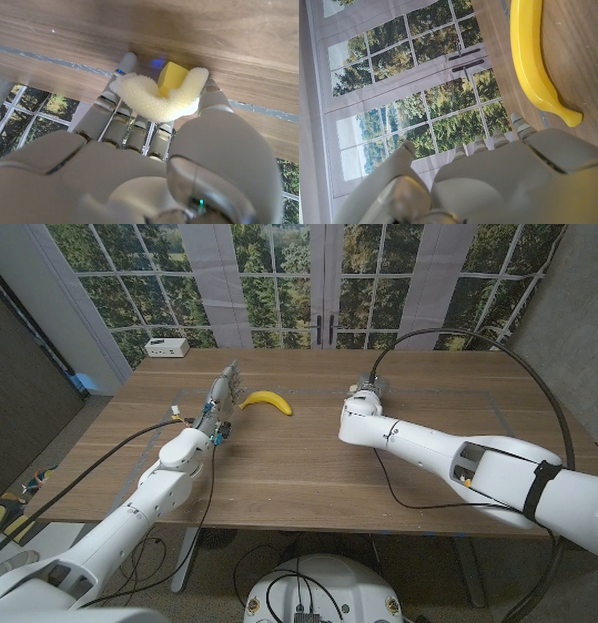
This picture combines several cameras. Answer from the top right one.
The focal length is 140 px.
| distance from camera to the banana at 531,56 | 0.183 m. |
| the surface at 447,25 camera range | 0.576 m. |
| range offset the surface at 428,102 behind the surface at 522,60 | 0.359 m. |
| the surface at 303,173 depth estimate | 0.596 m. |
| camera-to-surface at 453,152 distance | 0.510 m. |
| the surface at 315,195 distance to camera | 0.583 m. |
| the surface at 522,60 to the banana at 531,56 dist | 0.012 m. |
